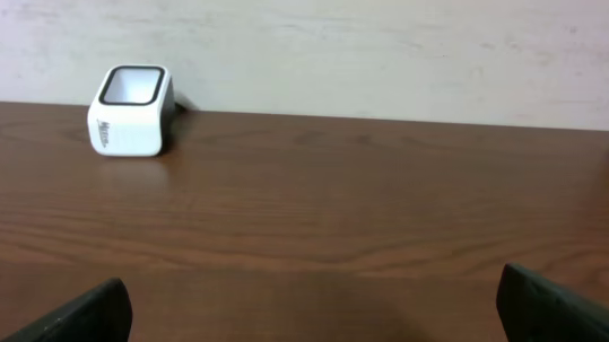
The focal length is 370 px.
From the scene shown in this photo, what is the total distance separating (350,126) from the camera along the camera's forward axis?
57.9 cm

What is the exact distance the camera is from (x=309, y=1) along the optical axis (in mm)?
519

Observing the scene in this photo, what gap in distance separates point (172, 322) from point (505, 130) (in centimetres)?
57.3

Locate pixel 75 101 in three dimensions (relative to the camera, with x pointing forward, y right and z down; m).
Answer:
(0.601, -0.379, -0.116)

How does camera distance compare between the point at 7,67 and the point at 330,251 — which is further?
the point at 7,67

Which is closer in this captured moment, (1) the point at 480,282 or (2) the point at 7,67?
(1) the point at 480,282

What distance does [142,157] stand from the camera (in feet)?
1.545

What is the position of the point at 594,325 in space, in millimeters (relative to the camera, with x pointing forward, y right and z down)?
(64, 51, 27)

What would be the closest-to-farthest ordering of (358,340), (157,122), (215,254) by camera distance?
(358,340) → (215,254) → (157,122)

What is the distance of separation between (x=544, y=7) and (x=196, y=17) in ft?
1.637

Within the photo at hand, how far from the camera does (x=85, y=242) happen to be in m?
0.337

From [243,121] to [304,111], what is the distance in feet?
0.331

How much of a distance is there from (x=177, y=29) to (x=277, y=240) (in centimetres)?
37.3

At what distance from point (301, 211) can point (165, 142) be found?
0.234 m

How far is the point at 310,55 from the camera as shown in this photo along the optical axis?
0.557 m

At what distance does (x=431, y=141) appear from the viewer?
1.806 ft

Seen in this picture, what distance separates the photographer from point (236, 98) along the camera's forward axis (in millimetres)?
593

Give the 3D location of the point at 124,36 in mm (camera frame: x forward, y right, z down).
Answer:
(548, -270, -202)

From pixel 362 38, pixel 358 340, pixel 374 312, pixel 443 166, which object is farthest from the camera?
pixel 362 38

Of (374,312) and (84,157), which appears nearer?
(374,312)

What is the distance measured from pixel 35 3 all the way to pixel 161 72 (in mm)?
228

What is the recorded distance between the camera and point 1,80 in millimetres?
587

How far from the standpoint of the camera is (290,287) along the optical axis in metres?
0.304
